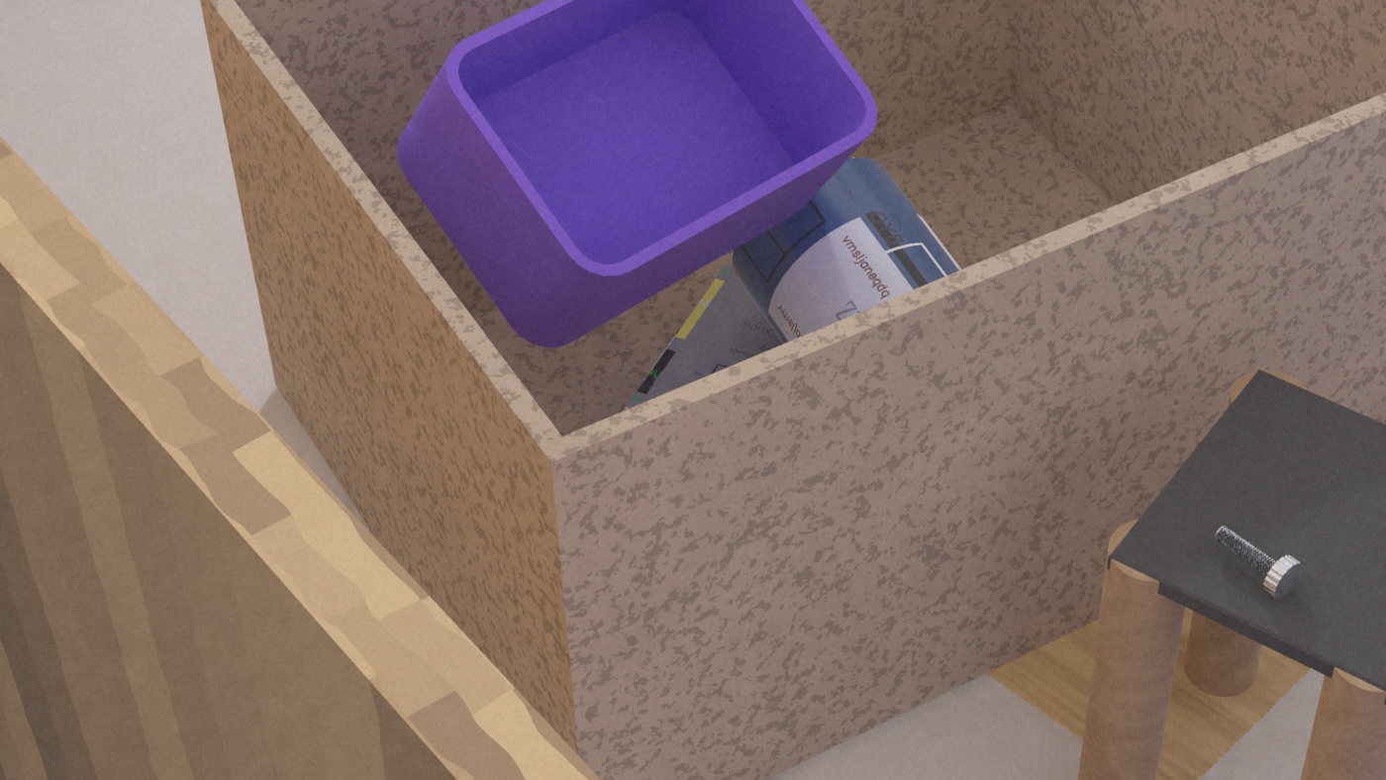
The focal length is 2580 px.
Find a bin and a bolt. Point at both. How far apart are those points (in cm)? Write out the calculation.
Bin: pixel (627, 146), depth ≈ 103.2 cm
Bolt: pixel (1273, 570), depth ≈ 84.5 cm
Offset across the image ≈ 26.8 cm
Depth offset = 103.2 - 84.5 = 18.7 cm
Total distance = √(offset across the image² + depth offset²) = √(26.8² + 18.7²) = 32.7 cm
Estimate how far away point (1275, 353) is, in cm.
99.1
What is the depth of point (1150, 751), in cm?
93.1
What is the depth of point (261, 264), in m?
1.088
